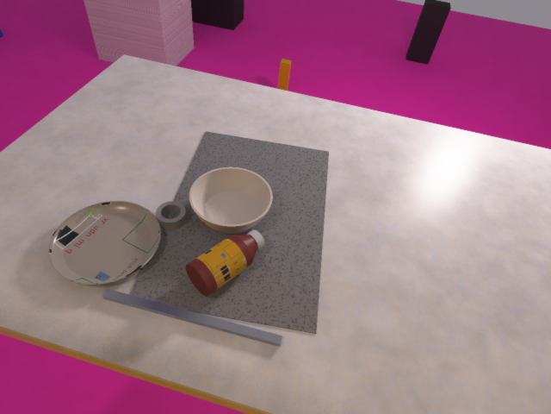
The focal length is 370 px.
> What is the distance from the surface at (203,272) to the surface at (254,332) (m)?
0.107
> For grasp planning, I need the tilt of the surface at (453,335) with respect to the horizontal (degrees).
0
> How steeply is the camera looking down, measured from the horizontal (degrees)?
47
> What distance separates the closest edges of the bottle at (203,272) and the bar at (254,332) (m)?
0.025
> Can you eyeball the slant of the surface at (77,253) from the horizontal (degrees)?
0
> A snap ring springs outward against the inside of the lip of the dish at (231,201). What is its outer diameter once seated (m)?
0.131
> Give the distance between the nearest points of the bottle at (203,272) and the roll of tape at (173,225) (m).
0.088
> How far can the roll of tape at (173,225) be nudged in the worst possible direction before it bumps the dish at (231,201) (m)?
0.016
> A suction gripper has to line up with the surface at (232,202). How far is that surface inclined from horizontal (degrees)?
0
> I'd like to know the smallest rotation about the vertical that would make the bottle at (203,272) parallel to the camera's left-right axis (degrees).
44
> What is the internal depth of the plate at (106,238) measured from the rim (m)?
0.012
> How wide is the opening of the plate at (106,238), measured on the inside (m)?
0.158
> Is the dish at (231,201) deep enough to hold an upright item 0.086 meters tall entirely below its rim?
no
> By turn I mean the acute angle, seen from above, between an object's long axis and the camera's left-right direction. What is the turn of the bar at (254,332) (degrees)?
13
